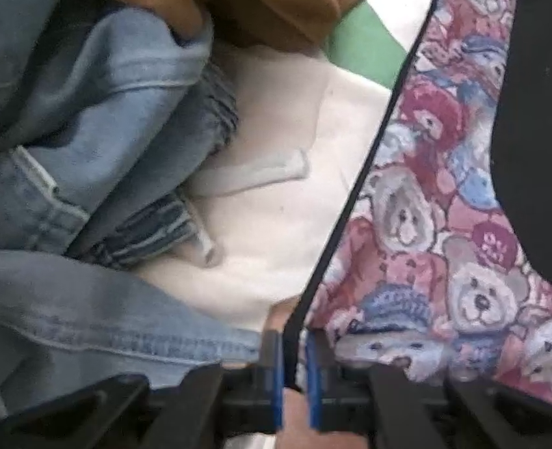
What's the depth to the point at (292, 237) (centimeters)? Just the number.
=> 23.9
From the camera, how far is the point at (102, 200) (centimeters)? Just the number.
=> 19.4
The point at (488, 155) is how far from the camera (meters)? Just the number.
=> 0.244
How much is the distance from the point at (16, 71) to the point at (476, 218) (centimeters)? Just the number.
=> 22.4
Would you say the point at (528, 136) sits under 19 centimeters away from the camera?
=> No.
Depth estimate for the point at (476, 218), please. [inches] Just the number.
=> 9.0
